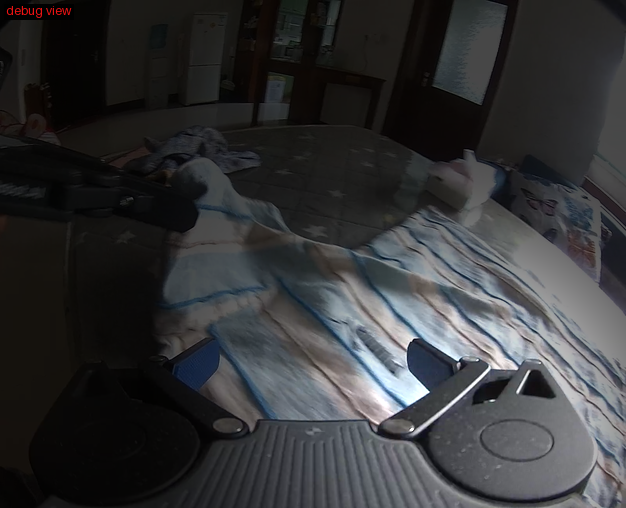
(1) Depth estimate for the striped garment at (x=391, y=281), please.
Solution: 24.5 centimetres
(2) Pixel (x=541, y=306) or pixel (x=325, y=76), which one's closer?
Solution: pixel (x=541, y=306)
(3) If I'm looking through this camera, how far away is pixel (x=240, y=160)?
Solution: 38.6 centimetres
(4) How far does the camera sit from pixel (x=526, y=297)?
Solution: 27.9 centimetres
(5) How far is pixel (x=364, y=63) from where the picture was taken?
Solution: 210.3 centimetres
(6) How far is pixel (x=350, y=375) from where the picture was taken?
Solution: 17.3 centimetres
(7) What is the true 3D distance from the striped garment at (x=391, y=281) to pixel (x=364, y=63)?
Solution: 267.3 centimetres
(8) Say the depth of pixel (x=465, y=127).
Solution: 179.4 centimetres
